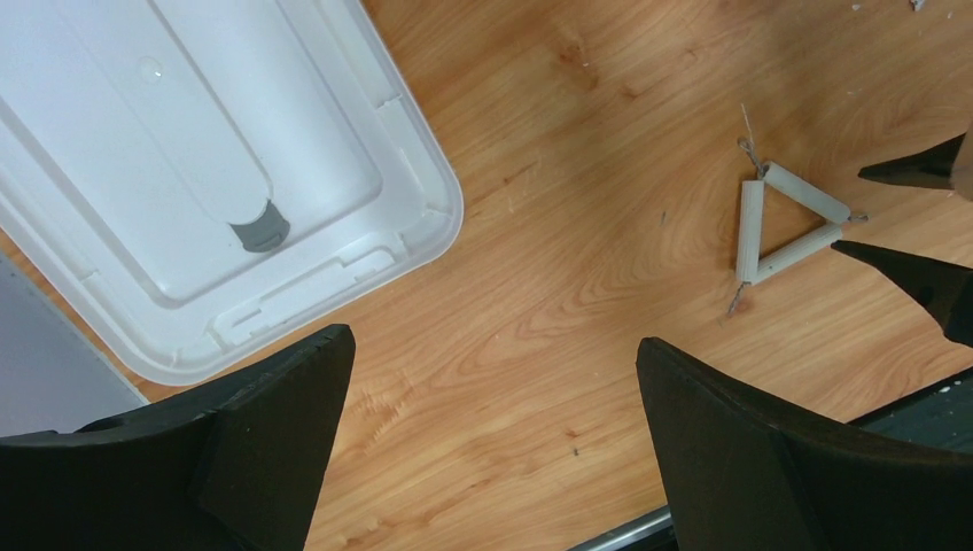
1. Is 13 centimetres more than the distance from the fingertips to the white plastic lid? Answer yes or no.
no
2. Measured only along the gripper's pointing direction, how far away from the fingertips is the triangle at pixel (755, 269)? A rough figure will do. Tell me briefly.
Around 10 centimetres to go.
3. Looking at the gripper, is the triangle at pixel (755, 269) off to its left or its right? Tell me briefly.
Right, judging by the image.
